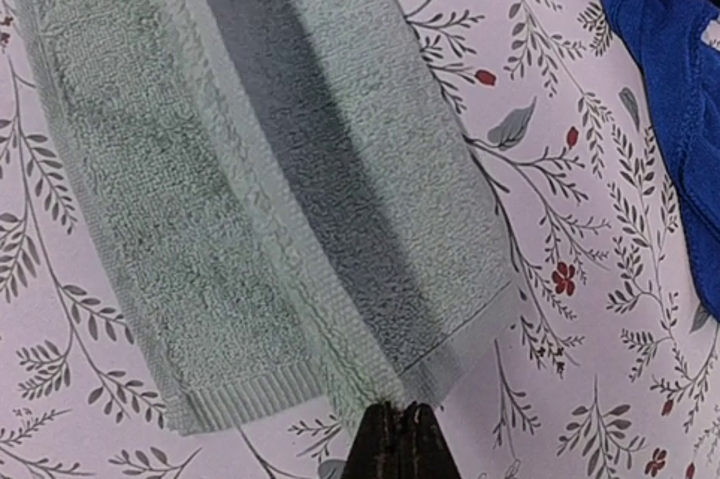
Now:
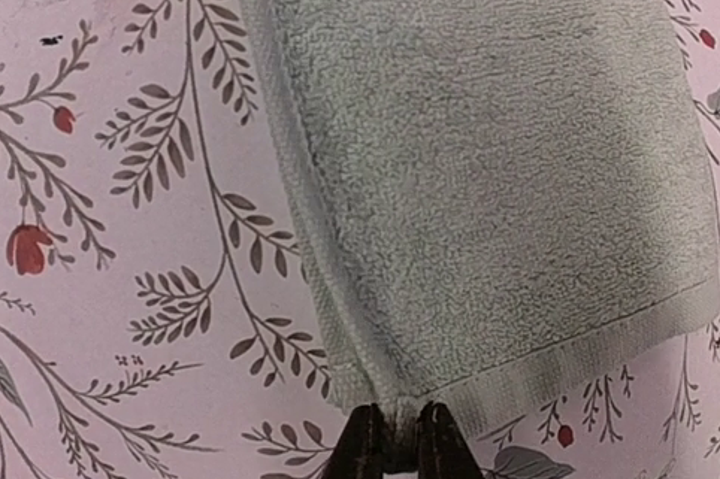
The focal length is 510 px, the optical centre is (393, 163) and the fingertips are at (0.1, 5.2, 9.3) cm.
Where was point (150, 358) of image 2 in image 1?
[35, 409]
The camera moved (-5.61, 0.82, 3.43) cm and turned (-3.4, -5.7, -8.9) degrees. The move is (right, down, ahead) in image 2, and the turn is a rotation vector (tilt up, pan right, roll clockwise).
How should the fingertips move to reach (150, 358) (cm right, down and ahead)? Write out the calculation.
Match in image 1: (35, 409)
Lens distortion: too large to triangulate
Depth ≈ 10.6 cm
Right of the camera ≈ -5.8 cm
Down from the camera ≈ 4.7 cm
Offset = (right, down, depth) - fingertips = (-5.8, 4.7, 10.6) - (0.1, 5.2, 9.3) = (-5.9, -0.5, 1.3) cm
Is that point where the fingertips would close? no
